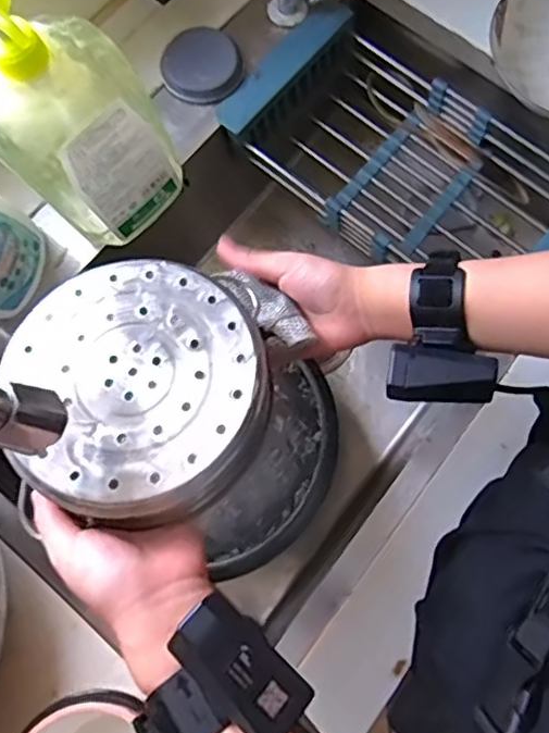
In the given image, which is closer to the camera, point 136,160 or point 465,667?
point 465,667

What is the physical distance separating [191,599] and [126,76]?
1.173ft

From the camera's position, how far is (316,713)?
1.825 feet

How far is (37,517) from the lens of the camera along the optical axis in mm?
445

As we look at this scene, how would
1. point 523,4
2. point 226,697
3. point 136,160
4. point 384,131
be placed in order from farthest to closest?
point 384,131 > point 523,4 > point 136,160 > point 226,697

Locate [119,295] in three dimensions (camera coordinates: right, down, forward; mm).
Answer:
(-99, -49, 447)

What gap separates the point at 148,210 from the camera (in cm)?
62.9

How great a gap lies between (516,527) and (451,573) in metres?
0.07

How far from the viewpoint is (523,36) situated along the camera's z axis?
0.64 metres

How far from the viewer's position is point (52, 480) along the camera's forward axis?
16.30 inches

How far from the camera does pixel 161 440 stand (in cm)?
42.0

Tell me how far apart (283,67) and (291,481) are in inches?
16.72

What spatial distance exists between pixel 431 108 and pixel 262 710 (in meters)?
0.61

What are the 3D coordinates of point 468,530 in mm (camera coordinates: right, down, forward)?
(135, 110, 477)

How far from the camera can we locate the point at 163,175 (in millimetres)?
606

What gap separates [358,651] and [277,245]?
47.7 centimetres

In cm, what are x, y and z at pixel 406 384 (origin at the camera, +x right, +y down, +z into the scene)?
(8.5, 1.0, 43.2)

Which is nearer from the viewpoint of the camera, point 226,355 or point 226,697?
point 226,697

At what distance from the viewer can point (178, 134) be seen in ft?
2.22

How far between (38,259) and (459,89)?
45.3 centimetres

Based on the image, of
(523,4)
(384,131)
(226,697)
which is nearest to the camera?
(226,697)

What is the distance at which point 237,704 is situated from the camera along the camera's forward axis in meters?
0.35

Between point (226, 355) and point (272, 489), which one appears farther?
point (272, 489)
